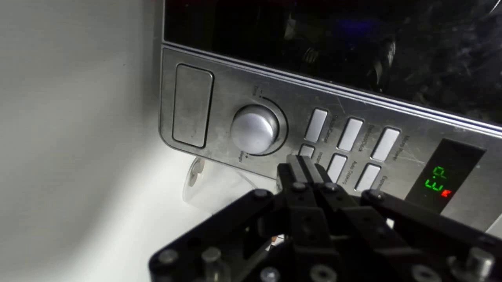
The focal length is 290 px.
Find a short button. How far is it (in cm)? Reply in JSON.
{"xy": [306, 150], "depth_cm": 18.5}
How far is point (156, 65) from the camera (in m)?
0.211
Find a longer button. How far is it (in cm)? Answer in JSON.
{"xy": [336, 168], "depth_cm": 18.5}
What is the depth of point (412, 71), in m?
0.153
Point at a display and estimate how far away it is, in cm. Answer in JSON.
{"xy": [443, 178], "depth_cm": 17.2}
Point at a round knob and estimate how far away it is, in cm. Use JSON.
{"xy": [253, 130], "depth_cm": 18.0}
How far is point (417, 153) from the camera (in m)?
0.169
